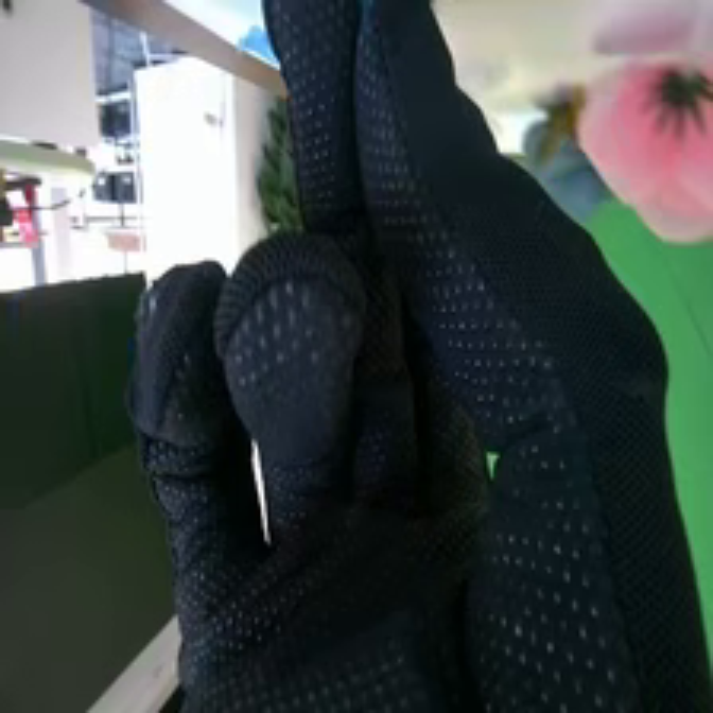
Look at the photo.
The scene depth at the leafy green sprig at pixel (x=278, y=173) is 8.9 ft.
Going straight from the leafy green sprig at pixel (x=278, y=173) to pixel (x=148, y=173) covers 3.7 ft.
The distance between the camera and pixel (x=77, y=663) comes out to 1.7 ft.
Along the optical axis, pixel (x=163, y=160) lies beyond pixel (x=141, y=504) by 7.4 ft.
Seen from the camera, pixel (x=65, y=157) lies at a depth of 1.5 ft.
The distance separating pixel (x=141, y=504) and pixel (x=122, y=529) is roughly 0.1 ft.
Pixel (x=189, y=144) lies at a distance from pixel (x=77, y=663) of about 8.7 ft.
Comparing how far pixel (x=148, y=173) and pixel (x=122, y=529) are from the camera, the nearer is pixel (x=122, y=529).
